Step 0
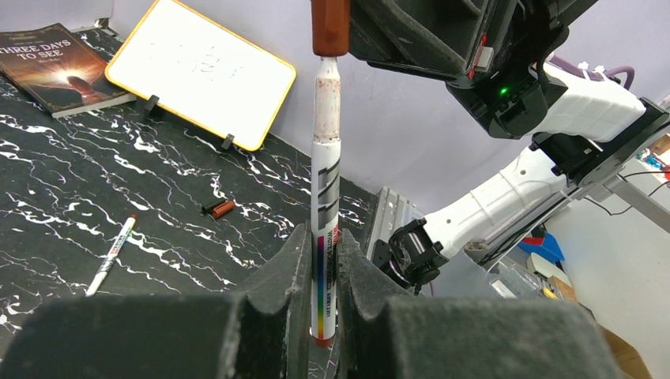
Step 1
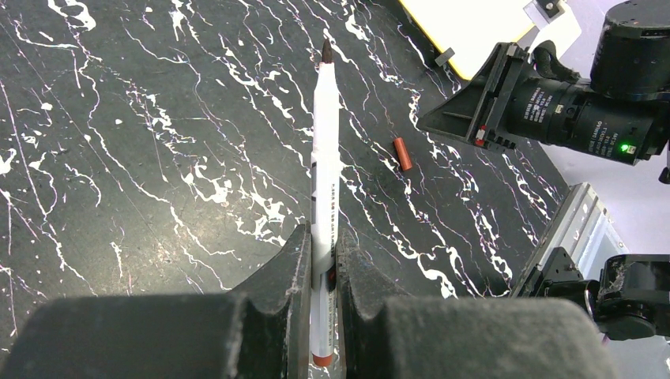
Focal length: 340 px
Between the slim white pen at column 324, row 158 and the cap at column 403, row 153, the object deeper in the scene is the cap.
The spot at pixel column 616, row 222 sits 639 millimeters from the camera.
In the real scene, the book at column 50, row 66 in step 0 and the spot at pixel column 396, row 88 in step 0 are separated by 619 millimeters, point to point.
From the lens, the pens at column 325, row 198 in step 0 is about 122 millimeters away.
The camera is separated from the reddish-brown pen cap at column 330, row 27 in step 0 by 96 millimeters.
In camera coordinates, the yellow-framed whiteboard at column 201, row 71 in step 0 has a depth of 650 millimeters.
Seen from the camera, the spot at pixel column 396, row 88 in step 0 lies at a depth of 693 millimeters.
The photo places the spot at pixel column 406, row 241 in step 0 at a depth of 528 millimeters.
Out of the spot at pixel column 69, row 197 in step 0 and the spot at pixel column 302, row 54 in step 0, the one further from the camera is the spot at pixel column 302, row 54 in step 0.
